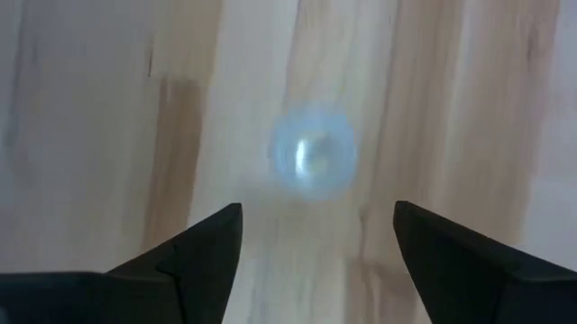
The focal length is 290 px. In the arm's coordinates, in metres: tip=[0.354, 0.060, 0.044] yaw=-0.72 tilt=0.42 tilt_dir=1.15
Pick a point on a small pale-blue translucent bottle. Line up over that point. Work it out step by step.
Small pale-blue translucent bottle: at (314, 154)
Going straight down, the gripper lands at: (322, 205)
Gap right in the picture ≈ -0.001 m
Gap up in the picture ≈ 0.022 m
Picture right, in the arm's axes = (cos(yaw), sin(yaw)) = (cos(-0.72), sin(-0.72)) = (0.752, -0.659)
Picture up, in the arm's axes = (-sin(yaw), cos(yaw)) = (0.659, 0.752)
Move = gap right × picture right + gap up × picture up = -0.001 × (0.752, -0.659) + 0.022 × (0.659, 0.752) = (0.014, 0.017) m
Goal = tip + move = (0.354, 0.060) + (0.014, 0.017) = (0.368, 0.077) m
Length of the move = √(0.014² + 0.017²) = 0.022 m
Lined up before moving (within 0.02 m)? 0.022 ≥ 0.02, so no
